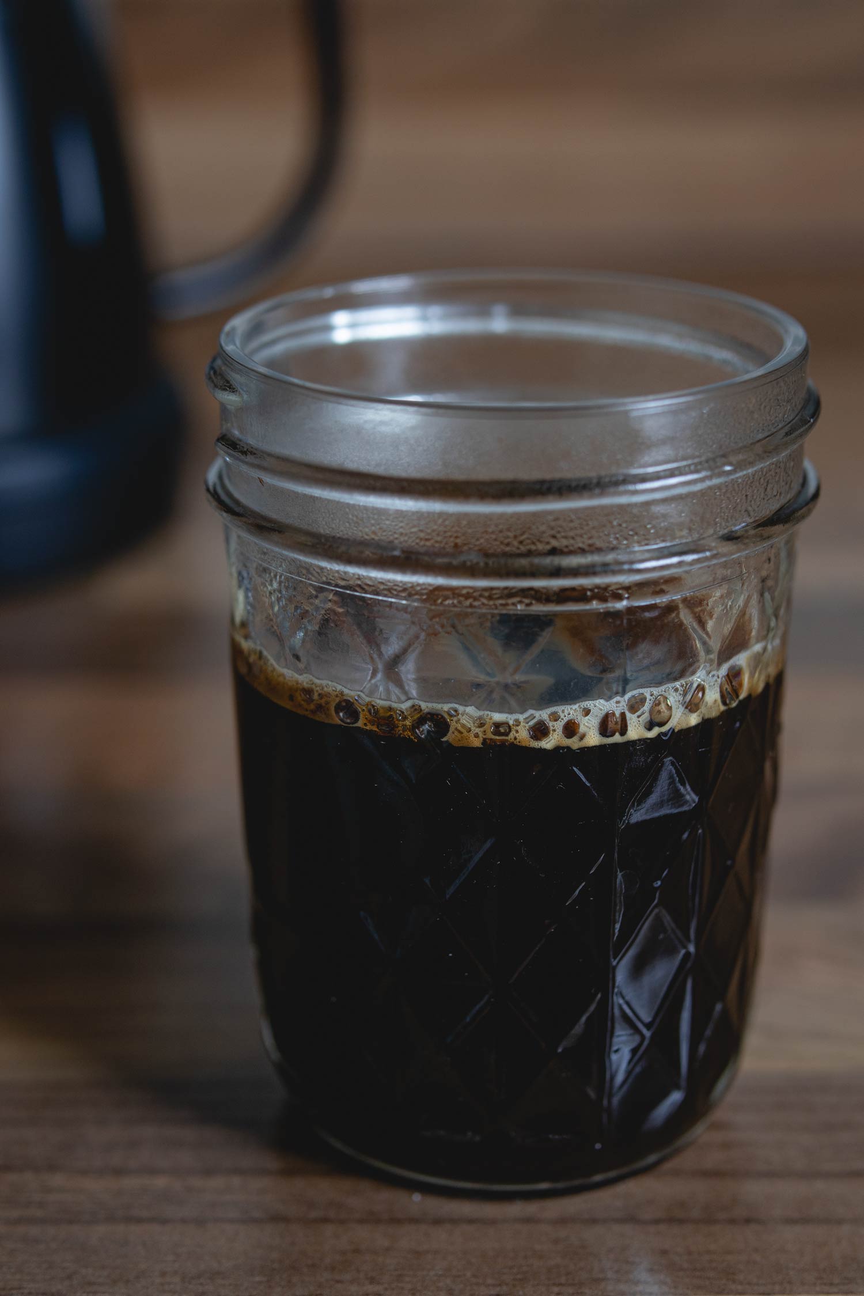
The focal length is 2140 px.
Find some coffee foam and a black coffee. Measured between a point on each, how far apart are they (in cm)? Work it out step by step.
Coffee foam: pixel (527, 724), depth ≈ 23.8 cm
Black coffee: pixel (508, 924), depth ≈ 24.4 cm
Difference across the image ≈ 2.3 cm
Depth difference = 24.4 − 23.8 = 0.6 cm
Distance = √(difference across the image² + depth difference²) = √(2.3² + 0.6²) = 2.4 cm
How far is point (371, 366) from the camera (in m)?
0.29
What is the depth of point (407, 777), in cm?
24.2
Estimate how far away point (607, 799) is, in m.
0.24
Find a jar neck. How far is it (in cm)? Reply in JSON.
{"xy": [513, 453], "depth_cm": 24.3}
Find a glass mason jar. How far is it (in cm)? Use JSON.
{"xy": [507, 700], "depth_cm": 23.8}
